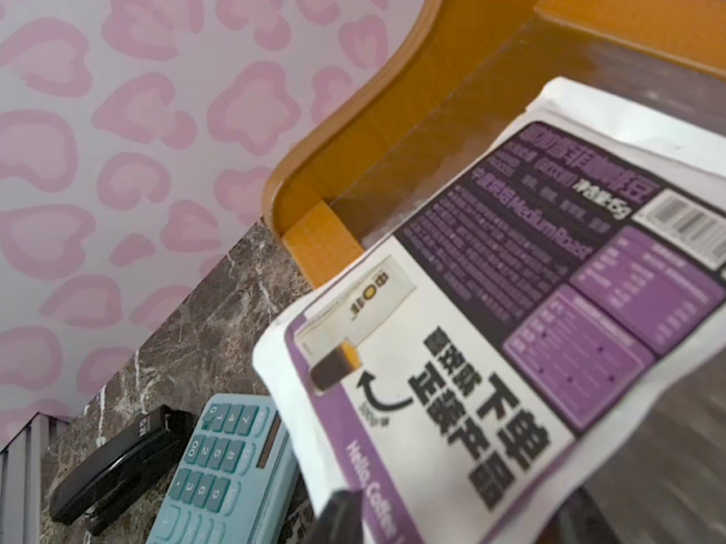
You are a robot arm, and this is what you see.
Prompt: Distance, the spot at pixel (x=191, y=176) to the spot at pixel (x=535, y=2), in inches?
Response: About 17 in.

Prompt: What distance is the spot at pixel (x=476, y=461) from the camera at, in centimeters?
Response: About 11 cm.

